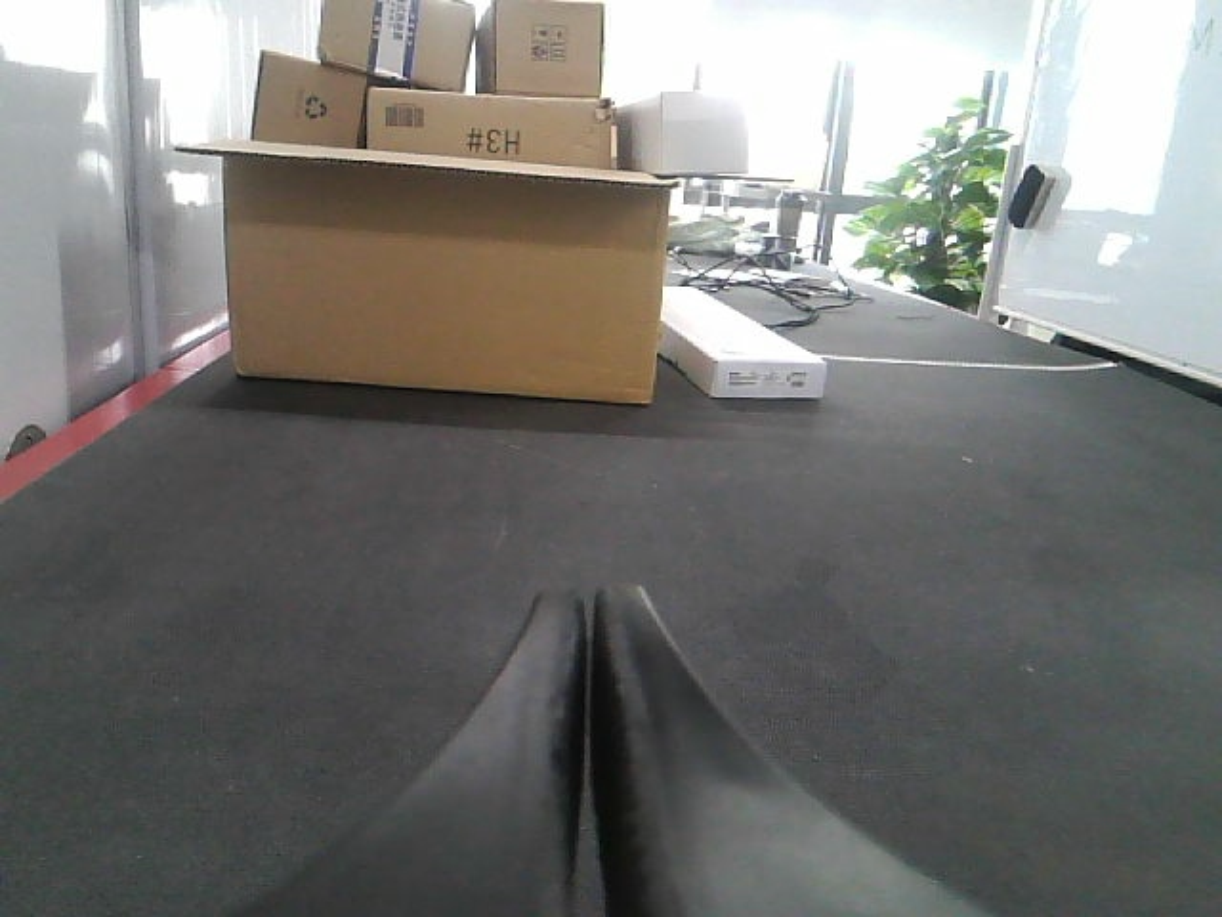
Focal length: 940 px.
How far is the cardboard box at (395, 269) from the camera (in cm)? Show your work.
True size ≈ 43.7 cm
Edge pixels: (225, 257), (661, 289)
Size in the image = sqrt((661 - 225)^2 + (289 - 257)^2) = 437 px
Depth = focal length * true size / size in the image = 940 * 43.7 / 437 = 94.0 cm
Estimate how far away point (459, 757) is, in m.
0.079
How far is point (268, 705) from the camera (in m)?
0.438
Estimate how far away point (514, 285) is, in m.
0.960
